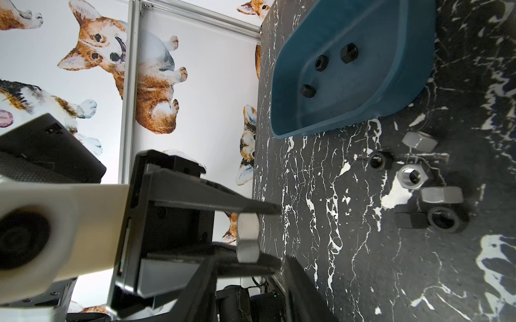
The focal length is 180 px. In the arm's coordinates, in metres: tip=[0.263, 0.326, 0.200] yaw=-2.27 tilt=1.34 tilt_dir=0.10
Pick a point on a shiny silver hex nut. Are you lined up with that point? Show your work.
Shiny silver hex nut: pixel (414, 175)
Spot straight below the gripper: (462, 251)
Gap right in the picture ≈ -0.019 m
Gap up in the picture ≈ 0.065 m
Picture right, in the arm's axes = (cos(yaw), sin(yaw)) = (cos(-2.27), sin(-2.27)) = (-0.644, -0.765)
Picture up, in the arm's axes = (-sin(yaw), cos(yaw)) = (0.765, -0.644)
Move = gap right × picture right + gap up × picture up = -0.019 × (-0.644, -0.765) + 0.065 × (0.765, -0.644) = (0.062, -0.027) m
New position = tip + move = (0.263, 0.326) + (0.062, -0.027) = (0.325, 0.299) m
Distance to move = √(0.062² + (-0.027)²) = 0.068 m
Lined up (within 0.02 m)? 0.068 ≥ 0.02, so no
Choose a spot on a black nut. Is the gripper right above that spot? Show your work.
Black nut: pixel (350, 50)
Spot straight below the gripper: (462, 251)
Gap right in the picture ≈ -0.048 m
Gap up in the picture ≈ 0.238 m
Picture right, in the arm's axes = (cos(yaw), sin(yaw)) = (cos(-2.27), sin(-2.27)) = (-0.644, -0.765)
Picture up, in the arm's axes = (-sin(yaw), cos(yaw)) = (0.765, -0.644)
Move = gap right × picture right + gap up × picture up = -0.048 × (-0.644, -0.765) + 0.238 × (0.765, -0.644) = (0.213, -0.117) m
New position = tip + move = (0.263, 0.326) + (0.213, -0.117) = (0.476, 0.209) m
Distance to move = √(0.213² + (-0.117)²) = 0.243 m
Lined up (within 0.02 m)? 0.243 ≥ 0.02, so no
